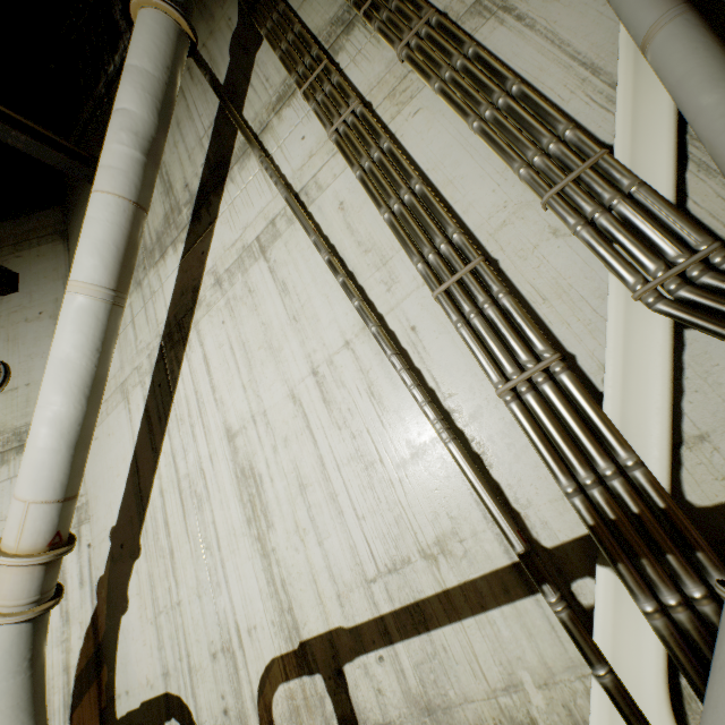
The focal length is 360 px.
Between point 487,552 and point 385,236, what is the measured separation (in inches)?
99.7

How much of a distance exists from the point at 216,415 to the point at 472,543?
2901 millimetres

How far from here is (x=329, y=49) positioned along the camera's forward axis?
4.03 meters

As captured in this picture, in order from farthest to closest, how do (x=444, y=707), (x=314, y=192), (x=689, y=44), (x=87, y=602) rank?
(x=87, y=602) → (x=314, y=192) → (x=444, y=707) → (x=689, y=44)

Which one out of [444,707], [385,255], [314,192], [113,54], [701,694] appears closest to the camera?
[701,694]

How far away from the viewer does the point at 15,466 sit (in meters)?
5.46

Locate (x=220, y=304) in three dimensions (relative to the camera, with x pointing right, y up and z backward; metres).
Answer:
(-1.69, 0.69, -4.31)

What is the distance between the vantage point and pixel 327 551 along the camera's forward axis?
293 centimetres

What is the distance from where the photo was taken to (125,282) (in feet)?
12.2

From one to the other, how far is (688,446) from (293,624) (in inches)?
120

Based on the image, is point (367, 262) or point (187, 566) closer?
point (367, 262)

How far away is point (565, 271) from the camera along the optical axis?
7.66 ft

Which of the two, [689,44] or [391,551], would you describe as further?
[391,551]

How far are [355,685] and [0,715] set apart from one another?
326cm

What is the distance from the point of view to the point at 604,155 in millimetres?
2193

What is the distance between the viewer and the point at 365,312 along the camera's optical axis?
297cm

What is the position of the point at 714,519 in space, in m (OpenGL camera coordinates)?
(1.73, -0.77, -1.78)

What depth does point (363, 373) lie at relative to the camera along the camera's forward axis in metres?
3.04

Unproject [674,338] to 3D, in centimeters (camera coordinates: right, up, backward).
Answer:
(171, 13, -198)

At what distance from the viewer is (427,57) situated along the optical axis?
3.07 m

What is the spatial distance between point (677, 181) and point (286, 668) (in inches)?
173

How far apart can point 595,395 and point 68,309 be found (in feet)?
14.6

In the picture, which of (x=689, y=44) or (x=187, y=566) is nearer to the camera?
(x=689, y=44)
